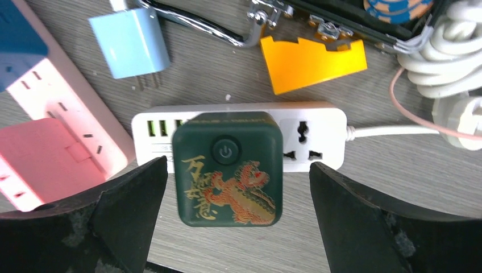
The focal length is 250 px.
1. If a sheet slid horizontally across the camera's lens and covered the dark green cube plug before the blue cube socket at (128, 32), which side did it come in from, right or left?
right
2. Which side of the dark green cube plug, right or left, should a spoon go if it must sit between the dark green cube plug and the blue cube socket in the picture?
left
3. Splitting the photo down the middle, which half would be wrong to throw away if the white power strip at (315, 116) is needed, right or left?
right
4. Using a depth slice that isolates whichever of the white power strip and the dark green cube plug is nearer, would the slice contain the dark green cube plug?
yes
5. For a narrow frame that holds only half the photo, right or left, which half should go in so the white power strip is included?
right
